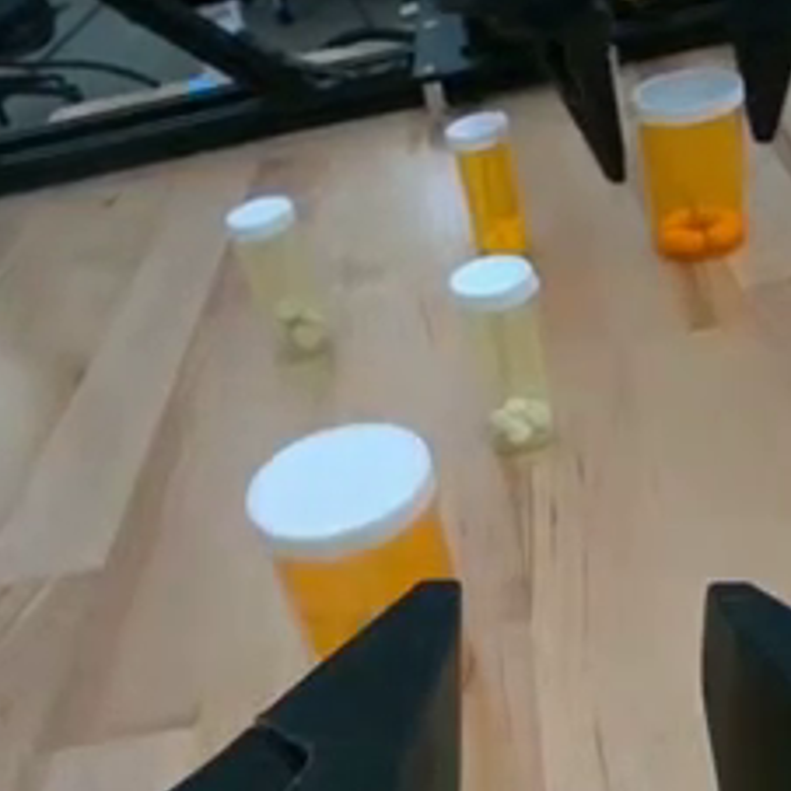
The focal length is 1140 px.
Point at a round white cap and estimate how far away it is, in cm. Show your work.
Pixel: (491, 285)
Endpoints: (449, 283), (537, 283)
Span in pixels = 537 − 449 = 88 px
Real span ≈ 2.7 cm
Distance = focal length × real span / span in pixels = 1140 × 2.7 / 88 = 35.0 cm
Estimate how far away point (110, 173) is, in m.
0.716
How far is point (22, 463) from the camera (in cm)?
43.9
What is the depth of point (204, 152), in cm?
71.9
